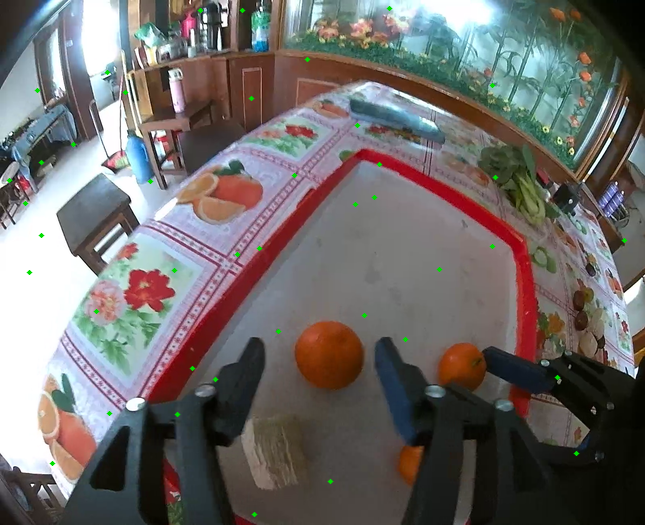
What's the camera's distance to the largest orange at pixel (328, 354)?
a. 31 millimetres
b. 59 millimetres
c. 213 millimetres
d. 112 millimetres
d.
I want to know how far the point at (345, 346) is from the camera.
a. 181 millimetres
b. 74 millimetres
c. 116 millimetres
c.
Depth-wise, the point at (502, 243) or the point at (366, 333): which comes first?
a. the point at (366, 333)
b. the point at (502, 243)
a.
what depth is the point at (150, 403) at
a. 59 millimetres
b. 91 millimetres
b.
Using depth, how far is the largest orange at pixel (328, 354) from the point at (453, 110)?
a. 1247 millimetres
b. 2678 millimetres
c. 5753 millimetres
a.
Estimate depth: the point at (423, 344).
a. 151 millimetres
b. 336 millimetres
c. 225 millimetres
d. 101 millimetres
a.
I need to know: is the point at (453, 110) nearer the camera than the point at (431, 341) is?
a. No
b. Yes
a.
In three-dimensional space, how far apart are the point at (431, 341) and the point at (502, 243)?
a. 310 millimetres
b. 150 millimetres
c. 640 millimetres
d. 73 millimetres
b.
